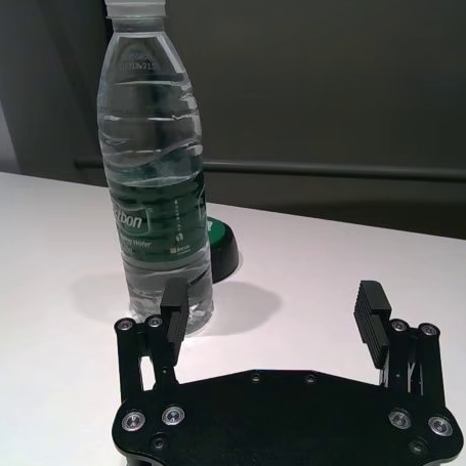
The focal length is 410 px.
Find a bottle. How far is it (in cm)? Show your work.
Location: (149, 121)
Endpoints: (104, 166), (200, 157)
Apparent size = √((200 - 104)² + (166 - 157)²) = 96 px
Real size ≈ 5.8 cm
Depth = focal length × real size / apparent size = 410 × 5.8 / 96 = 24.8 cm
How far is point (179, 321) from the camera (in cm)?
15.9
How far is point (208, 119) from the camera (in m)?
0.894
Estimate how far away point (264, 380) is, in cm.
11.2
